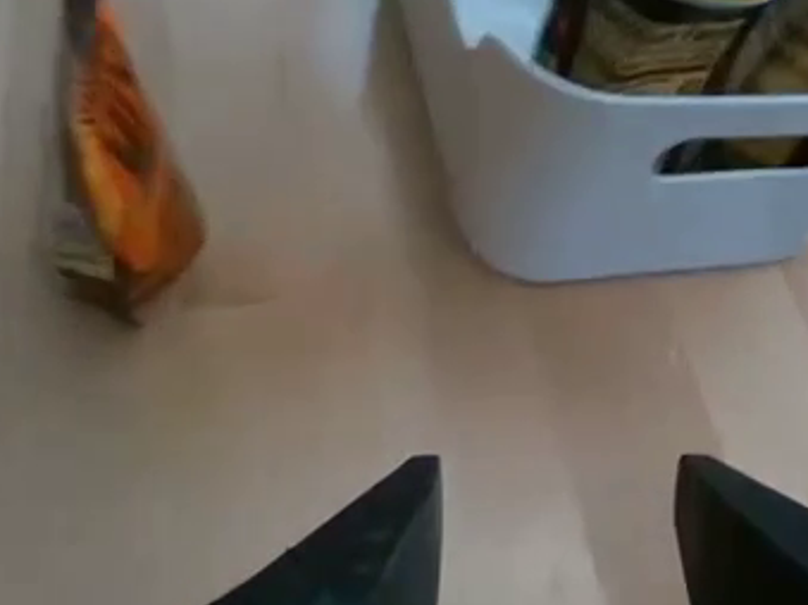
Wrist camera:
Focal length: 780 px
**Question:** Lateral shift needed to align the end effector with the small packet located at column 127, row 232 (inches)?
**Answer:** 3.8 in left

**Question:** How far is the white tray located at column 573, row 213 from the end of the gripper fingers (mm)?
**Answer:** 108 mm

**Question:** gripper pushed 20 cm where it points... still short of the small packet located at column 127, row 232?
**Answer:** no

